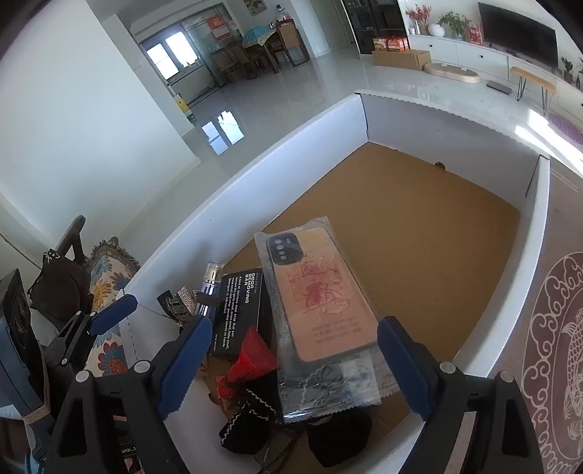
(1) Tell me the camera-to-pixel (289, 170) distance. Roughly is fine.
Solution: 13 inches
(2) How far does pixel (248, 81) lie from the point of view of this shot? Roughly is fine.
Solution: 142 inches
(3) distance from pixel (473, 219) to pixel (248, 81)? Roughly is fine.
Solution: 179 inches
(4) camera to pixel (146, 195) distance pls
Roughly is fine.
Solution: 69 inches
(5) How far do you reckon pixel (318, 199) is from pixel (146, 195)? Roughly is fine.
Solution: 76 inches
